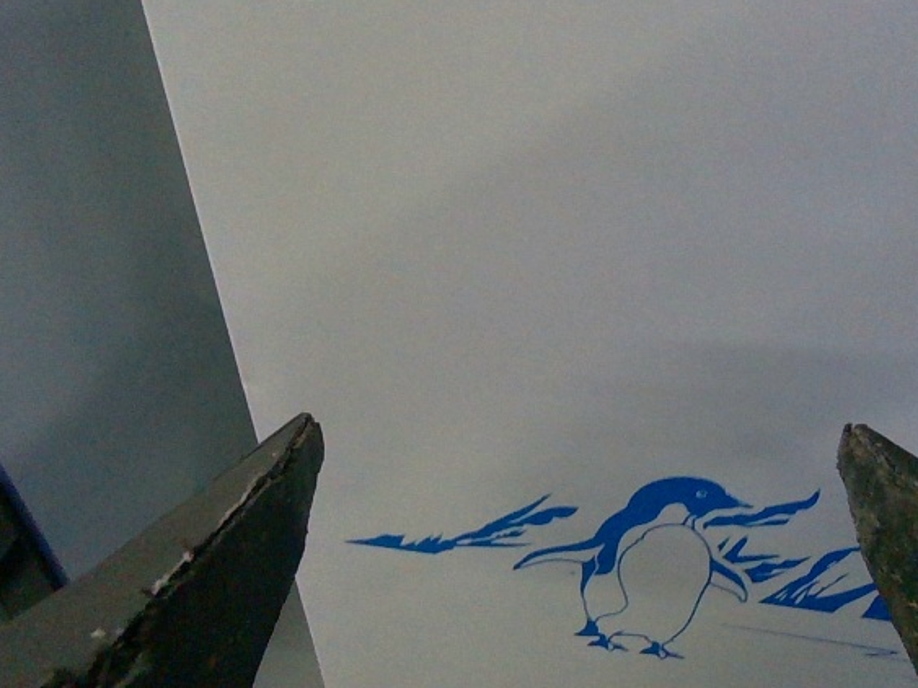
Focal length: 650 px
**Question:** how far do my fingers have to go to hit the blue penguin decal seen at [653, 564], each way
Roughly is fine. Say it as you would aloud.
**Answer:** fifty-one millimetres right; one hundred seventy-eight millimetres down; one hundred eighteen millimetres forward

